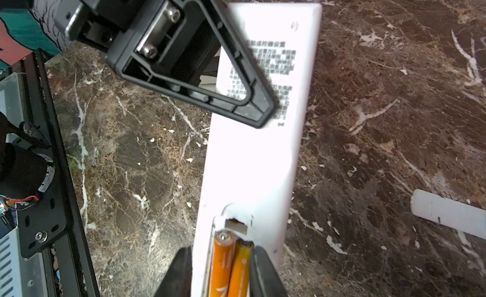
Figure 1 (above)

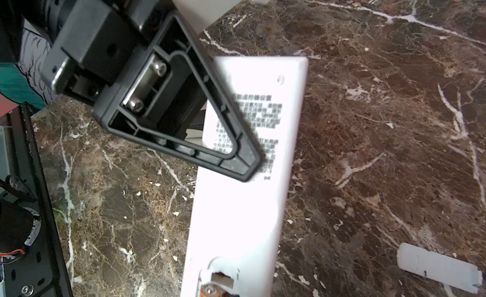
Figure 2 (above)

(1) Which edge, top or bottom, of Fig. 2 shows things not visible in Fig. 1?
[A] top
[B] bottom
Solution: A
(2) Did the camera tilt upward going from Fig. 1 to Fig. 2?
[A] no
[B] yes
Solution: B
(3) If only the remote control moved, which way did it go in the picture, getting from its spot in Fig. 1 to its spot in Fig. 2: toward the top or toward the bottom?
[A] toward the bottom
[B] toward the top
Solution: A
